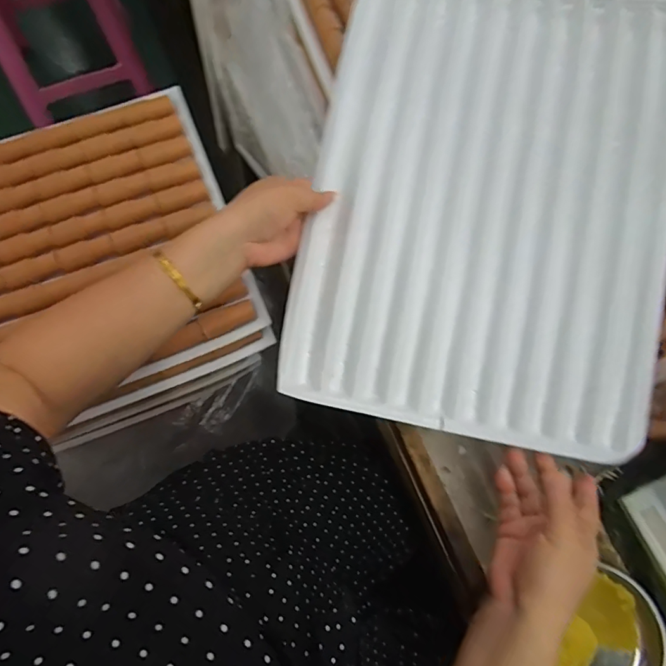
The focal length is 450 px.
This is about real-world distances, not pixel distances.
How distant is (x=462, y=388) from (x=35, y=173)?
497mm

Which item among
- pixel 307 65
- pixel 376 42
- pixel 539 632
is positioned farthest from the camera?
pixel 307 65

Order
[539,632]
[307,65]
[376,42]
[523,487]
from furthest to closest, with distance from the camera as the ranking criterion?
[307,65]
[376,42]
[523,487]
[539,632]

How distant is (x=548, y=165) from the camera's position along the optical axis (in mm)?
454

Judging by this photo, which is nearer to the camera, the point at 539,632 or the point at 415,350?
the point at 539,632

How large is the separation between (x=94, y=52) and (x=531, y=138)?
5.130ft

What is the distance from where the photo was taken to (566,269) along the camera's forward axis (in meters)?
0.43

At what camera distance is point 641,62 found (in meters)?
0.47

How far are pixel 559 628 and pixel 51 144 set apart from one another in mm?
652

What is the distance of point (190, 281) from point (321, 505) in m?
0.29

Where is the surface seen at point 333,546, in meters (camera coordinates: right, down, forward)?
(-0.001, 0.246, 0.505)

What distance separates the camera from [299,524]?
1.517 ft

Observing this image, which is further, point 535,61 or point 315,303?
point 535,61

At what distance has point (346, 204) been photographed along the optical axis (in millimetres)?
428

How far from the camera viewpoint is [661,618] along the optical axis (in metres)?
0.42

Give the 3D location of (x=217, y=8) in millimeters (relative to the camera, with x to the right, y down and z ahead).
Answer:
(-145, -397, 575)

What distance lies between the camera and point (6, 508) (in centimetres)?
17.3

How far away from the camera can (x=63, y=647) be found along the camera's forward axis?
158 millimetres

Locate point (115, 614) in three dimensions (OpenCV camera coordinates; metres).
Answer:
(-0.089, 0.115, 0.170)

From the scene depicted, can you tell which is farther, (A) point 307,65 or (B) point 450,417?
(A) point 307,65

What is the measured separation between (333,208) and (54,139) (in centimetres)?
33.5

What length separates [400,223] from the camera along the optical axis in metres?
0.43

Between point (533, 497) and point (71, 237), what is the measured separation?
0.51 meters
